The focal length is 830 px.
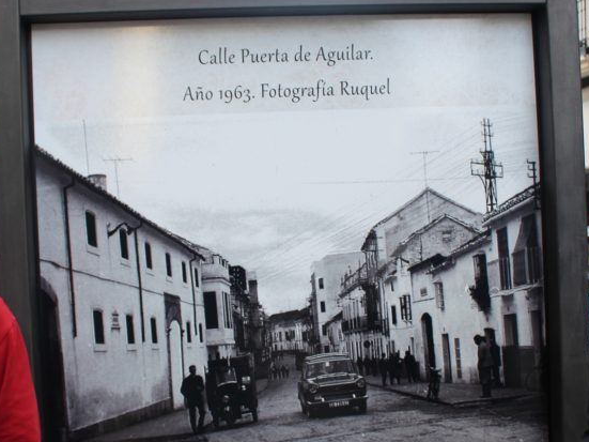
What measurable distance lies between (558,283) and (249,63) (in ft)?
3.11

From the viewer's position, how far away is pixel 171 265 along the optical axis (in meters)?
2.07

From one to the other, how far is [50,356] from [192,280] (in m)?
0.39

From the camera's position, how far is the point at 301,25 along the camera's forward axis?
2.07 m

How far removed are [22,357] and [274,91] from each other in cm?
87

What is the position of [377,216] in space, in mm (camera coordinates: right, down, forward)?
(212, -10, 2100)

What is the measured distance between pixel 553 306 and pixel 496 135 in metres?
0.46

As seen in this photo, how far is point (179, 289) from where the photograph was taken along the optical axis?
2.08 meters

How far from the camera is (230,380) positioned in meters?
2.11

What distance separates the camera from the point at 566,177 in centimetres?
205

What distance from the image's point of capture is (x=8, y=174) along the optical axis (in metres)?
1.97

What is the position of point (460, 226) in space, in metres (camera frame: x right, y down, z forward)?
(0.43, 0.01, 2.12)

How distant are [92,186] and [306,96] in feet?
1.89

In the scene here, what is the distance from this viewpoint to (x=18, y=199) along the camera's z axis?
197cm

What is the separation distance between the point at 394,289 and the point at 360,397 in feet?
0.97

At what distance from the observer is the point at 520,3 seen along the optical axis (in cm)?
206

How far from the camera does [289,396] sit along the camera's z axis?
212 centimetres

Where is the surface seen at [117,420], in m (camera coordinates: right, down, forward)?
(-0.45, 0.50, 2.08)
